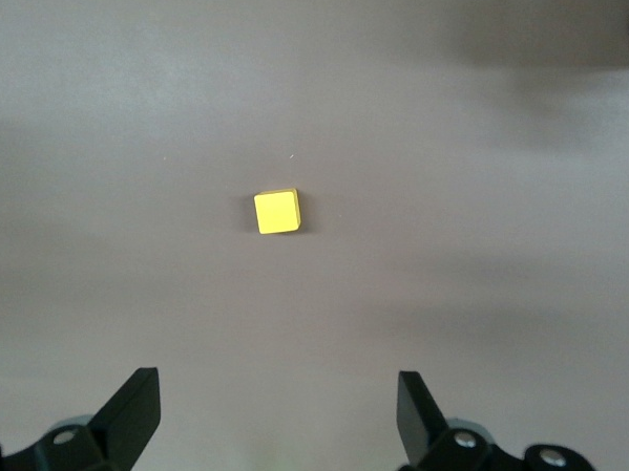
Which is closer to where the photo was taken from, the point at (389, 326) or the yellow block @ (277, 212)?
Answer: It looks like the yellow block @ (277, 212) is nearer.
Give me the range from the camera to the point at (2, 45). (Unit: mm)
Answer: Estimated at 523 mm.
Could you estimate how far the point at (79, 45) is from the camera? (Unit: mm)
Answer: Its depth is about 520 mm.
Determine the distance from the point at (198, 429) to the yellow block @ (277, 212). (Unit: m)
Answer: It's about 0.384 m.
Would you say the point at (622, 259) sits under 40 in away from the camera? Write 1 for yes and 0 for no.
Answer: 1
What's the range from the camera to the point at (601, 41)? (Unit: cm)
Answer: 49.9 cm, roughly.
